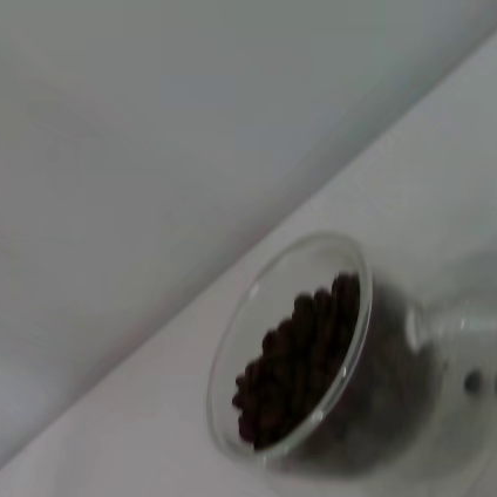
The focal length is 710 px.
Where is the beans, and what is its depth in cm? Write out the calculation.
Pixel: (301, 358)
Endpoints: (245, 440), (352, 275)
Apparent span = √((352 − 245)² + (440 − 275)²) = 197 px
True span ≈ 6.8 cm
Depth = focal length × true span ÷ apparent span = 710 × 6.8 ÷ 197 = 24.5 cm
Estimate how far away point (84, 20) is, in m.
0.39
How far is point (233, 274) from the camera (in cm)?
49.6
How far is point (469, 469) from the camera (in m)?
0.25
